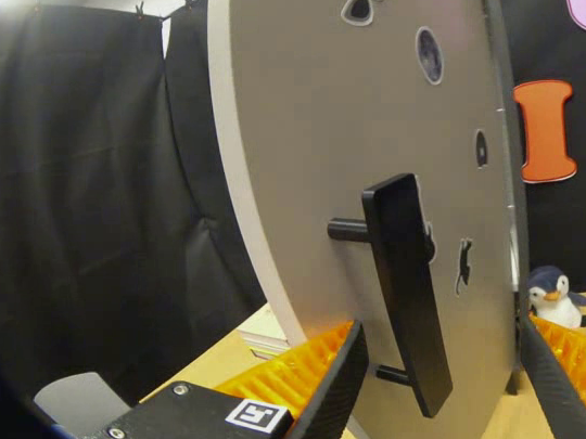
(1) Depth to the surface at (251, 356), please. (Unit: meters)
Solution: 0.879
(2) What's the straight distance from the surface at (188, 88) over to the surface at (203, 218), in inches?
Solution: 21.8
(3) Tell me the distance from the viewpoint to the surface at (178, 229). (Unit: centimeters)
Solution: 133.9
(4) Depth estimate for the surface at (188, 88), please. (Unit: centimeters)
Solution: 123.9
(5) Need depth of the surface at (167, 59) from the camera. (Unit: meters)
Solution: 1.266
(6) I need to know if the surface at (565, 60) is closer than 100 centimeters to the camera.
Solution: Yes.
